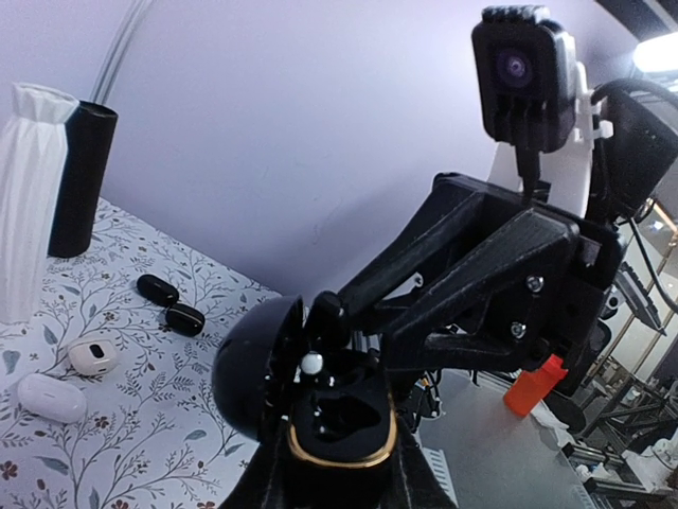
What's the z-distance of the surface at (31, 370) from the camera?
a. 17.6 centimeters
b. 24.9 centimeters
c. 49.6 centimeters
d. 35.1 centimeters
b. 24.9 centimeters
Can you tell how far the surface at (107, 433) is from the camera?
a. 41.6 centimeters
b. 69.0 centimeters
c. 25.1 centimeters
d. 114.5 centimeters
c. 25.1 centimeters
If I'm looking through this camera, how far away is the charging case @ (339, 425)?
a. 7.0 centimeters
b. 10.9 centimeters
c. 4.5 centimeters
d. 2.9 centimeters
a. 7.0 centimeters
I'd like the distance from the camera to the surface at (360, 375).
a. 22.5 centimeters
b. 35.8 centimeters
c. 8.9 centimeters
d. 14.2 centimeters
c. 8.9 centimeters
What's the camera depth reading for the surface at (180, 132)?
a. 34.0 centimeters
b. 128.9 centimeters
c. 66.2 centimeters
c. 66.2 centimeters
